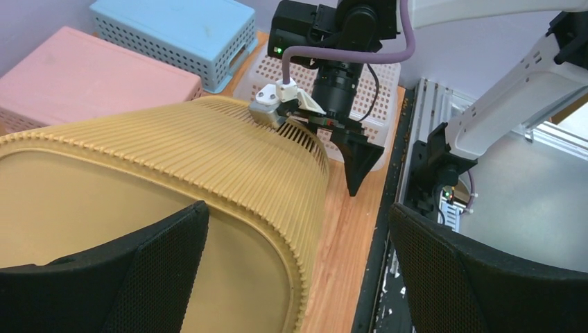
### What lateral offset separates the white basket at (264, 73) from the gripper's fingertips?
left: 71 millimeters

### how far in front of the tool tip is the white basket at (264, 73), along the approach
405 millimeters

